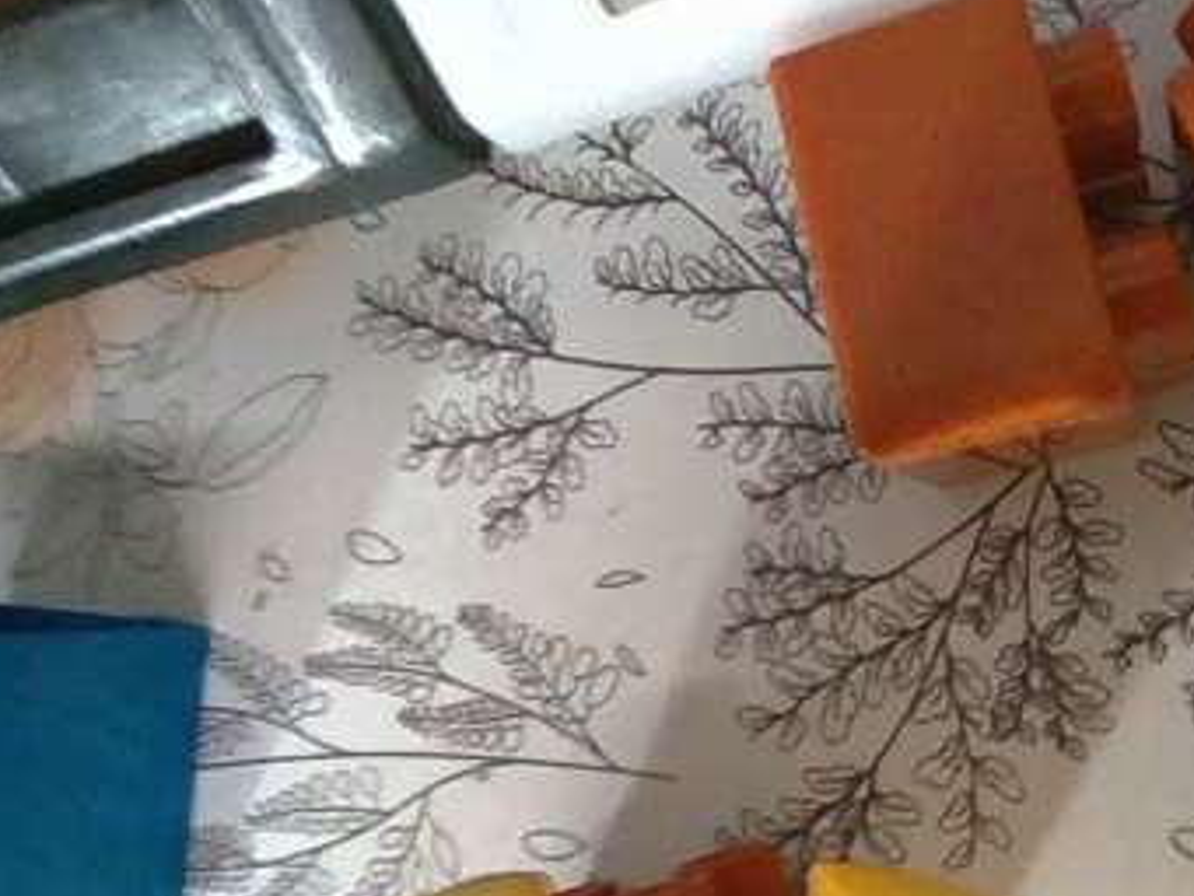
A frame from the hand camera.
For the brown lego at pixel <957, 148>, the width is 2.7 centimeters.
